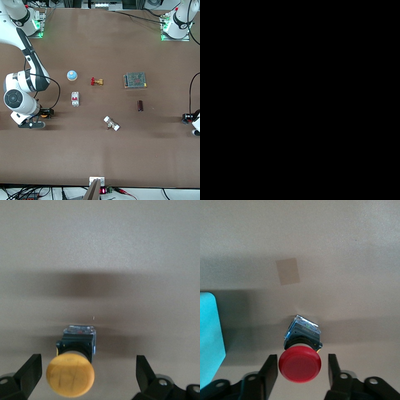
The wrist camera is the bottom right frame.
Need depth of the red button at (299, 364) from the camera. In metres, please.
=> 0.137 m
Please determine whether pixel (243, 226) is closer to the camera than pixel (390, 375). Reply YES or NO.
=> YES
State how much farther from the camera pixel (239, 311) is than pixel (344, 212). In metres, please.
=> 0.038 m
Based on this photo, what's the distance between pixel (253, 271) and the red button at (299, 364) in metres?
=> 0.119 m
